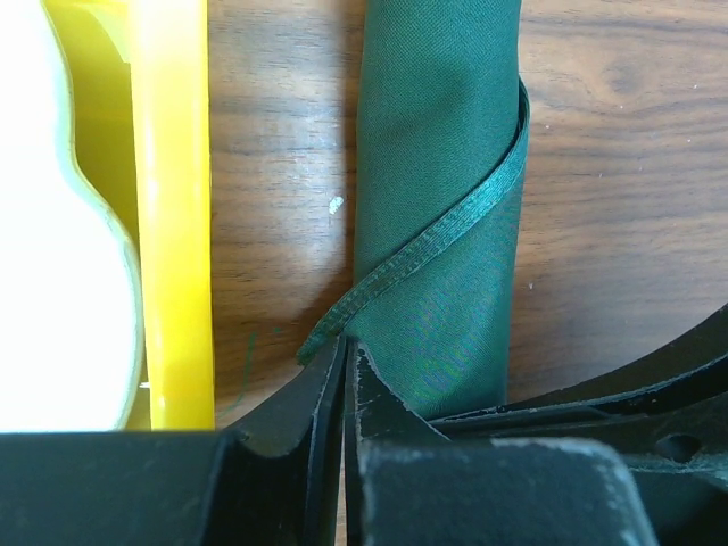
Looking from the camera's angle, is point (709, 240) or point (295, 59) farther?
point (709, 240)

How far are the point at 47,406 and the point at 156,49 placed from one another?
0.275ft

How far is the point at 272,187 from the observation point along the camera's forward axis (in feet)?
0.468

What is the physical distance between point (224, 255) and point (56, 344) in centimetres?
5.4

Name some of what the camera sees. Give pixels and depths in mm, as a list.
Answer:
- white plate [46,228]: 94 mm
- yellow tray [172,205]: 85 mm

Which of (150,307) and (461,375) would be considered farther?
(461,375)

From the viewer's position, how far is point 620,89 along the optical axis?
0.171 metres

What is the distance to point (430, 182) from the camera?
129 millimetres

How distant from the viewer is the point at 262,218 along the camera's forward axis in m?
0.144

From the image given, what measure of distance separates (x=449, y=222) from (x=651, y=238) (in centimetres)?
11.9

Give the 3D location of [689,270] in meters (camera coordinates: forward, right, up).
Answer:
(0.206, 0.149, 0.003)

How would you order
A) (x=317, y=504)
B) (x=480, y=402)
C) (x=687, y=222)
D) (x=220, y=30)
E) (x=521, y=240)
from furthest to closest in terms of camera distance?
(x=687, y=222) > (x=521, y=240) > (x=480, y=402) > (x=220, y=30) > (x=317, y=504)

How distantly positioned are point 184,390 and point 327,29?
11.2 centimetres

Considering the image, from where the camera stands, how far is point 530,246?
17.7 cm

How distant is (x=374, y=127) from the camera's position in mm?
131

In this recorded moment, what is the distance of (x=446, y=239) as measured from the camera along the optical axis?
132 millimetres

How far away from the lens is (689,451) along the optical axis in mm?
104

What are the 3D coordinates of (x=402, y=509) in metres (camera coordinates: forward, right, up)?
(0.030, 0.002, -0.016)
